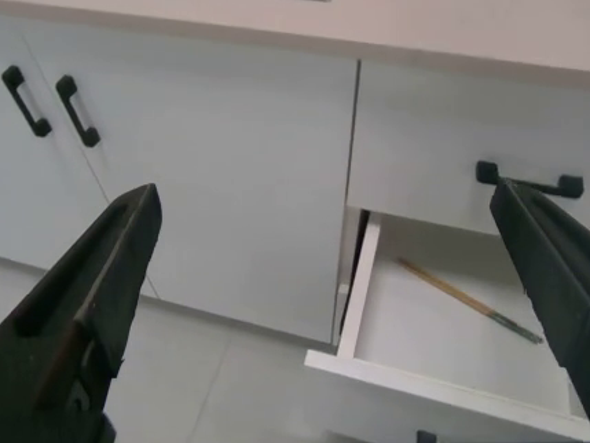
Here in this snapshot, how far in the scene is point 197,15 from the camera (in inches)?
15.07

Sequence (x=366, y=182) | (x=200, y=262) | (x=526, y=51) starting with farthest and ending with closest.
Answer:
(x=200, y=262) → (x=366, y=182) → (x=526, y=51)

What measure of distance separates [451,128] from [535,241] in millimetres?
323

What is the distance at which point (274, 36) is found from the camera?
37.0 centimetres

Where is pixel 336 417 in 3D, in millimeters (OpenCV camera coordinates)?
(46, 228, 520)

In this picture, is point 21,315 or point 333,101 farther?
point 333,101

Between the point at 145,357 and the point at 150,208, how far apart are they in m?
0.837

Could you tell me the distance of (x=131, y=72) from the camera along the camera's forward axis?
45.2cm

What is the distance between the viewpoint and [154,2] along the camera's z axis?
396 mm

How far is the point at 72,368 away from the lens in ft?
0.249

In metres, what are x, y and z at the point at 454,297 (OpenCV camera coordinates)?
(0.227, 0.110, 0.643)

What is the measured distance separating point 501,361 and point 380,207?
279mm

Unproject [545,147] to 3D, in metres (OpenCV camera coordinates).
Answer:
(0.222, -0.065, 0.395)

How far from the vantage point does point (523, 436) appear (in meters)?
0.409

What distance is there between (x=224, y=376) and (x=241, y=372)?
0.104 feet

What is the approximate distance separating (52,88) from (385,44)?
0.378 meters

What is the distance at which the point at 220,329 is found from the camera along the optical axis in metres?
0.898

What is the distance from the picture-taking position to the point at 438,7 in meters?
0.374

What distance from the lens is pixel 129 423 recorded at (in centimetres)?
80.1

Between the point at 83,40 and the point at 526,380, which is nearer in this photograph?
the point at 83,40

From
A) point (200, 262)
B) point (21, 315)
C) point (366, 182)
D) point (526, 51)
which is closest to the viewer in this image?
point (21, 315)

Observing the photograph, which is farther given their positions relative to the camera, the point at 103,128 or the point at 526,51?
the point at 103,128

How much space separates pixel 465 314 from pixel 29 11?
0.629 meters
